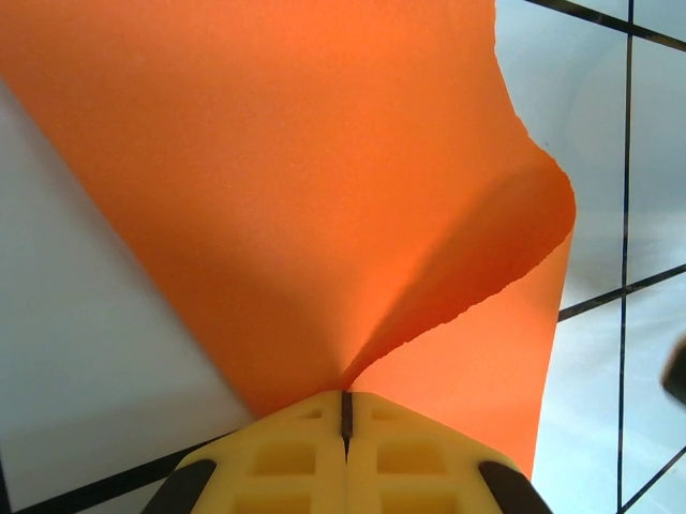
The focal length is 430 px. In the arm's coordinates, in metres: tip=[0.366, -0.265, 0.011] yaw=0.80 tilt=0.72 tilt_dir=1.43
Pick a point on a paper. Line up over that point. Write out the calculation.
Paper: pixel (322, 161)
Going straight down, the gripper lands at: (341, 410)
Gap right in the picture ≈ -0.006 m
Gap up in the picture ≈ 0.055 m
Picture right, in the arm's axes = (cos(yaw), sin(yaw)) = (cos(0.80), sin(0.80)) = (0.697, 0.717)
Picture up, in the arm's axes = (-sin(yaw), cos(yaw)) = (-0.717, 0.697)
Move = gap right × picture right + gap up × picture up = -0.006 × (0.697, 0.717) + 0.055 × (-0.717, 0.697) = (-0.044, 0.034) m
Target = tip + move = (0.366, -0.265) + (-0.044, 0.034) = (0.322, -0.231) m
Distance to move = √((-0.044)² + 0.034²) = 0.056 m
Already lined up (within 0.02 m)? 0.056 ≥ 0.02, so no
